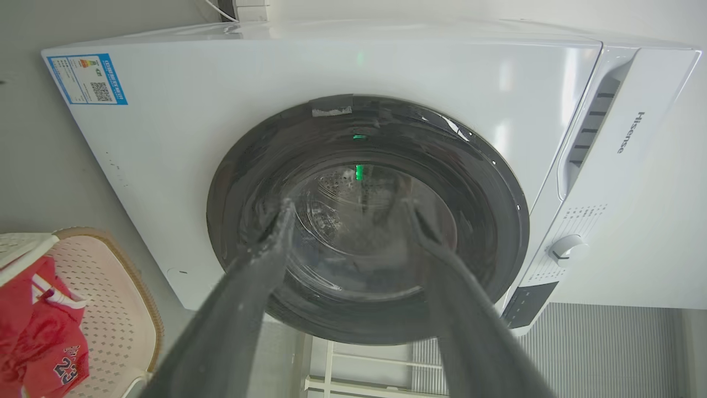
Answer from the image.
Query: Estimate the true distance between the basket at (111, 309) and the spot at (144, 123). (Unit: centimeters) Return JSON.
Result: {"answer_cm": 30.6}
Query: The spot at (487, 48) is how far from the camera in centimeters? Return JSON.
Result: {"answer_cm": 29.7}
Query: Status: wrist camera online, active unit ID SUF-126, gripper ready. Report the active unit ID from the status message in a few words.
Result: Unit ID SUF-126
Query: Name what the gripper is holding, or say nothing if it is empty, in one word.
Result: Nothing
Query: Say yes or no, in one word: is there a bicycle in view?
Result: No
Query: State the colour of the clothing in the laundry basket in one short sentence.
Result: The clothing is red.
